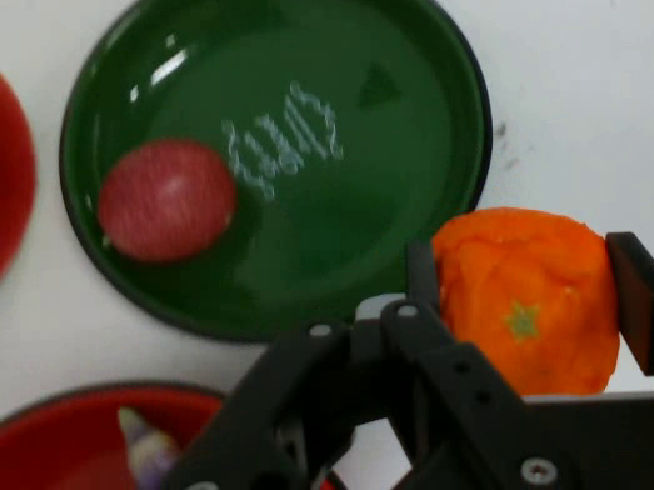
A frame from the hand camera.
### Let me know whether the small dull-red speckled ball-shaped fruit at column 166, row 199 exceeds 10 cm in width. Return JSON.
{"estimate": false}

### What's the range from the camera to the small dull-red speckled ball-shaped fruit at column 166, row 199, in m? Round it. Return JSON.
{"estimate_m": 0.36}

